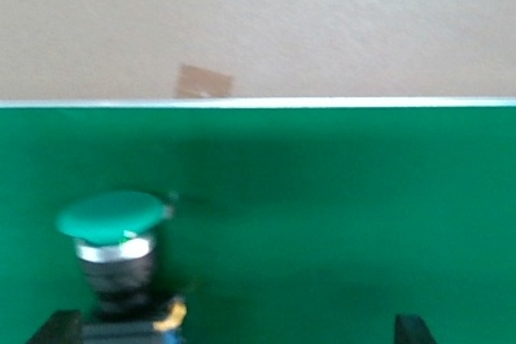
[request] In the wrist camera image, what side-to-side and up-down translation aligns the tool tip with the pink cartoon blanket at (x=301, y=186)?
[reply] I'd need a view that shows the pink cartoon blanket, and this one doesn't.
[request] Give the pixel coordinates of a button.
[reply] (x=117, y=276)
